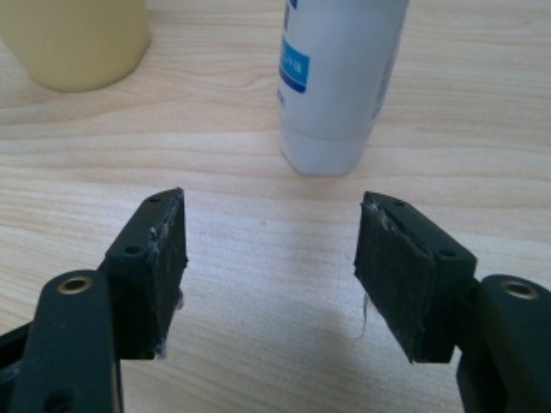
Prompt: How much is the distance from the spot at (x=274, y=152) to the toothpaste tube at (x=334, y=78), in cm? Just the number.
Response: 5.8

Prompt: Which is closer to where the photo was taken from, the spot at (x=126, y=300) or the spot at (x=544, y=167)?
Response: spot at (x=126, y=300)

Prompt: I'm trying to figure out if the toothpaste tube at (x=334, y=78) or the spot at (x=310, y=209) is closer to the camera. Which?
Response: toothpaste tube at (x=334, y=78)

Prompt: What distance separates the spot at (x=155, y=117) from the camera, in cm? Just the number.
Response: 17.9

